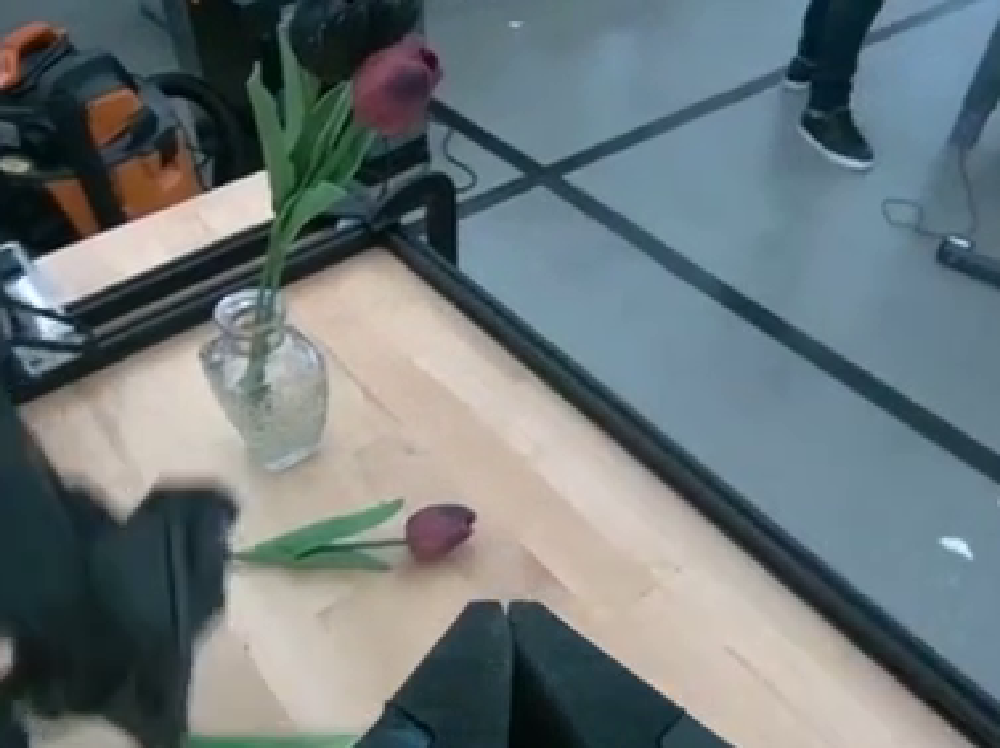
For the vase at [261, 362], the width is 75 millimeters.
The estimated depth of the dark red tulip at [438, 526] from the camera is 552 millimeters.
